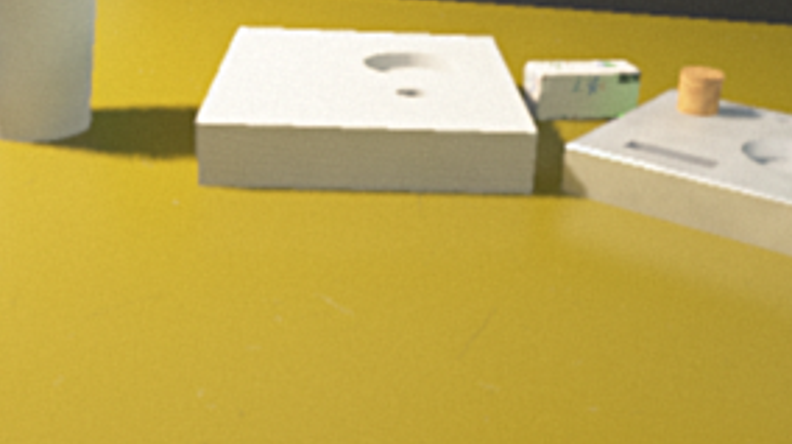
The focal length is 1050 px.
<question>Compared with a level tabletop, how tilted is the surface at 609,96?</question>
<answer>Around 90°</answer>
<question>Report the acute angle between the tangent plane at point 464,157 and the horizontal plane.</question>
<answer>Around 90°</answer>
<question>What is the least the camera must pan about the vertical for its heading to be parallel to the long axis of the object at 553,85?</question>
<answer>Around 75°</answer>
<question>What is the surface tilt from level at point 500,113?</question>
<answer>Around 0°</answer>
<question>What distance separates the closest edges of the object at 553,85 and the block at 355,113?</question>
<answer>Around 1.5 cm</answer>
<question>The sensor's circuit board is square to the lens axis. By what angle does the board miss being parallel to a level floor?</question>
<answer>Around 67°</answer>
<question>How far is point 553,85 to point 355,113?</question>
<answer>Around 14.7 cm</answer>
